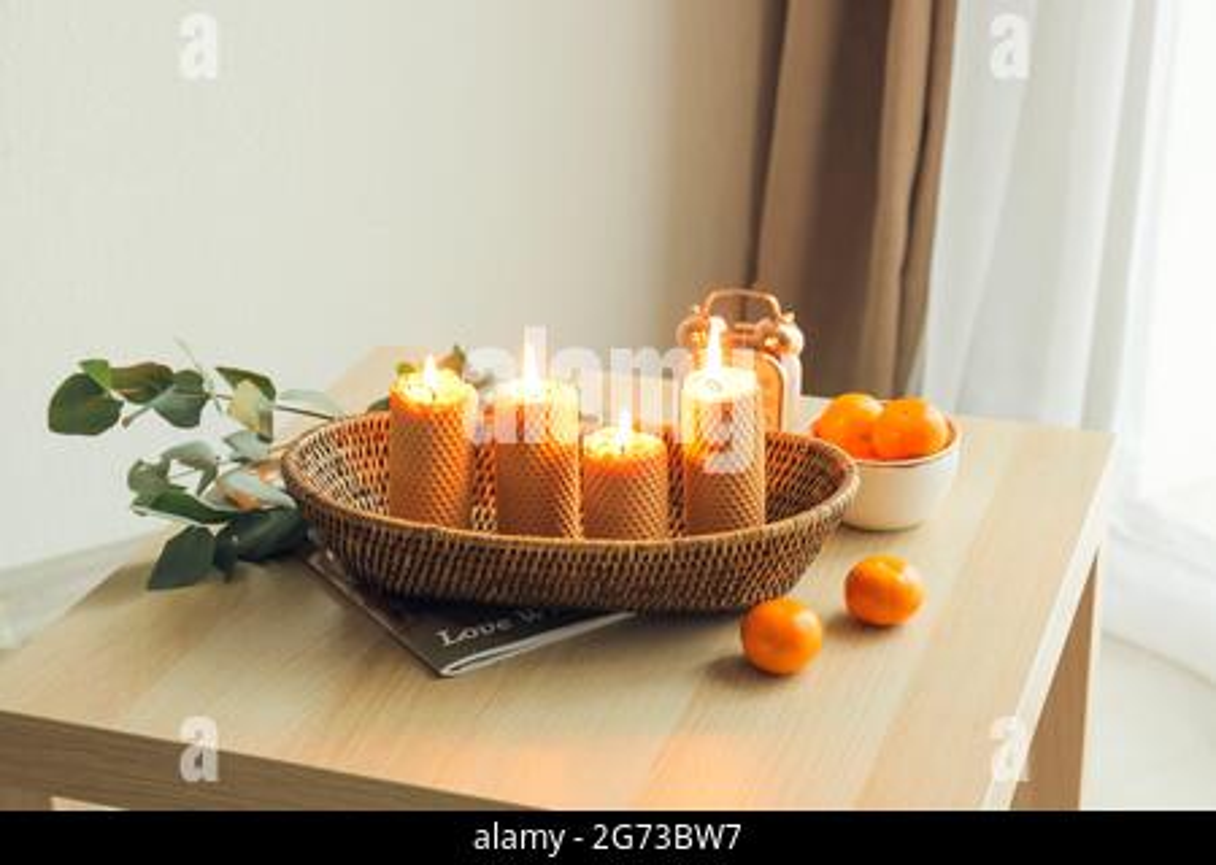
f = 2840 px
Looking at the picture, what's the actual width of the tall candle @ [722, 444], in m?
approximately 0.06 m

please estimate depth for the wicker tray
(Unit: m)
approximately 1.97 m

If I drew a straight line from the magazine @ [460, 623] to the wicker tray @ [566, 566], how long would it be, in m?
approximately 0.10 m

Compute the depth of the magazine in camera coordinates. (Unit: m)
approximately 2.01 m

